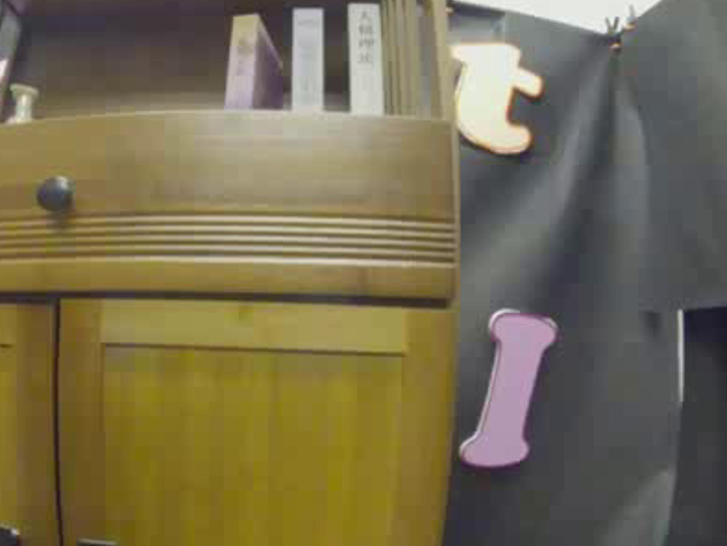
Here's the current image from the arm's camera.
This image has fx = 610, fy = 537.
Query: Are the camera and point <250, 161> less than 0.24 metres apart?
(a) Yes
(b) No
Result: (b)
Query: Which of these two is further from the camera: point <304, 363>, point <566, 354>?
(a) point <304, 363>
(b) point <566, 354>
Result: (b)
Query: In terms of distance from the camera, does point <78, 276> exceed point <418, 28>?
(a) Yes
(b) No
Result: (b)
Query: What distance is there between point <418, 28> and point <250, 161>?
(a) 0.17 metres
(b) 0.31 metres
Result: (b)
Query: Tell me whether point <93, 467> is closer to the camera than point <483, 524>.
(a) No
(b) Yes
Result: (b)
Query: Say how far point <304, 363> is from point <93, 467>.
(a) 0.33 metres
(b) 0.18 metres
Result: (b)
